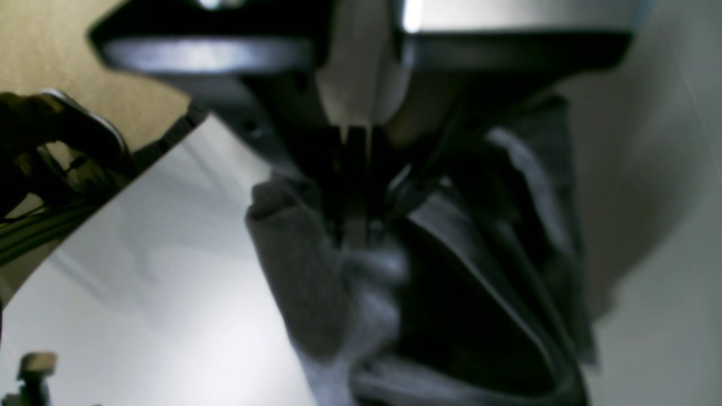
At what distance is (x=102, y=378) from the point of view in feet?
0.892

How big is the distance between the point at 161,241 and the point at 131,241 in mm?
22

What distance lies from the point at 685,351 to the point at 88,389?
521 millimetres

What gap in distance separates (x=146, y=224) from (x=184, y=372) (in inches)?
5.25

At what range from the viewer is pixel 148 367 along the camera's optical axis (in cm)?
26.4

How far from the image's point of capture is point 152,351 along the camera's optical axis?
259 millimetres

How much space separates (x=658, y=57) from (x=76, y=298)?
0.459 meters

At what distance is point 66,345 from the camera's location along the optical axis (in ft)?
0.874

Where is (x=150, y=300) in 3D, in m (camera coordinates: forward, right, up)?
(0.247, -0.170, -0.080)

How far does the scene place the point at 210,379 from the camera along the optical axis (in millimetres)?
262

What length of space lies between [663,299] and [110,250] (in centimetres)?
41.8

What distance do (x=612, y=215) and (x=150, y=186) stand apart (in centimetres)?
32.7

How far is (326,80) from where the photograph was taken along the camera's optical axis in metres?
0.191

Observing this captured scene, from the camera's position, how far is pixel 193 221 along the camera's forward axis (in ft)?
0.744

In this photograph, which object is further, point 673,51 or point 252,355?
point 252,355

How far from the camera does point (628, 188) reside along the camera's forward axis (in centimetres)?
20.2

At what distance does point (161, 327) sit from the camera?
25.2cm

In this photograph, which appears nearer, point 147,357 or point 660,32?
point 660,32

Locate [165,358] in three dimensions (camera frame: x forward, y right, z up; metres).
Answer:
(0.260, -0.166, -0.134)

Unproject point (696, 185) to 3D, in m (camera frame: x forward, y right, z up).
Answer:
(0.199, 0.228, 0.011)

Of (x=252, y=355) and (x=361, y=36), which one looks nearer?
(x=361, y=36)
